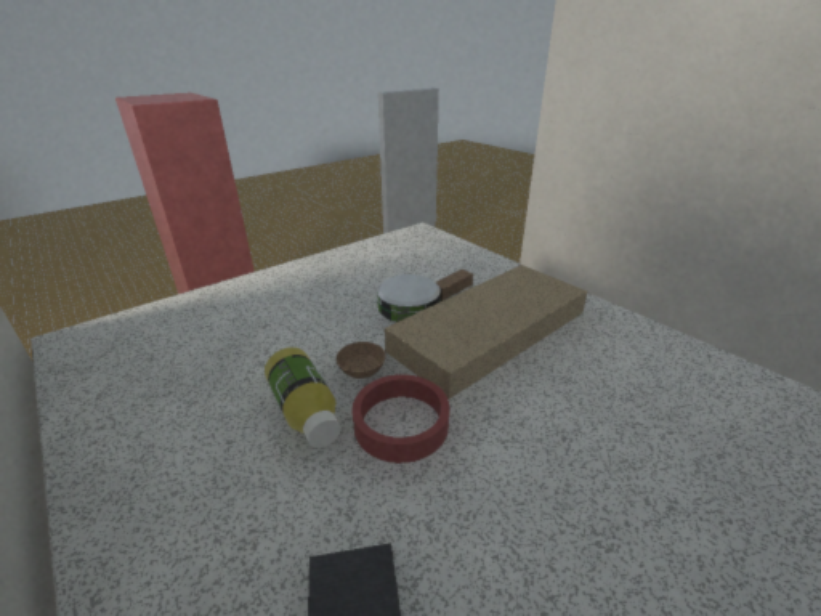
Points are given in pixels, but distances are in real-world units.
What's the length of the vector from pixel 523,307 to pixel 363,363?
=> About 21 cm
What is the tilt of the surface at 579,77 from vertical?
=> About 0°
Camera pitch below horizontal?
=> About 31°
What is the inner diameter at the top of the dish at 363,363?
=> About 5 cm
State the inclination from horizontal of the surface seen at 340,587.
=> About 0°
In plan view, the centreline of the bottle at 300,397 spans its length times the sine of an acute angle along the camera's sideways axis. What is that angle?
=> About 30°
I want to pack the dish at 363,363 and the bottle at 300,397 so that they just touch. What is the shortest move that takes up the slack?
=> About 3 cm
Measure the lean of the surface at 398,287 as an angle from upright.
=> About 90°
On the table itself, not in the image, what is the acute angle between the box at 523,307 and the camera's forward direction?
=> About 50°
